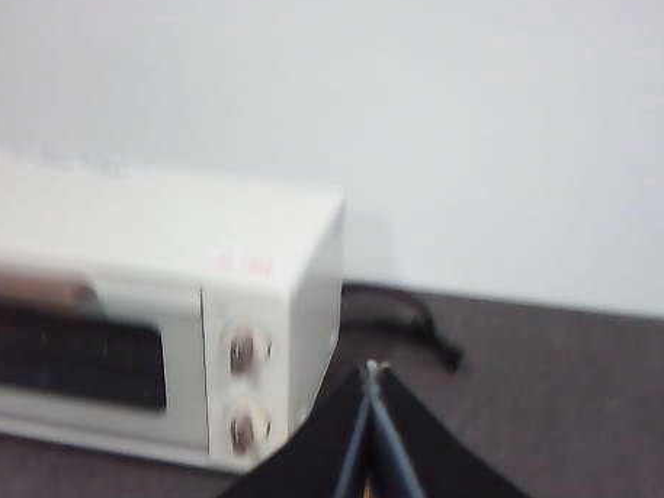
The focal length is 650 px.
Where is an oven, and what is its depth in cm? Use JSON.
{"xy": [119, 308], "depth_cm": 47.8}
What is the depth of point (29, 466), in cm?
55.2
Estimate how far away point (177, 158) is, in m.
0.85
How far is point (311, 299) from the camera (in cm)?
53.4
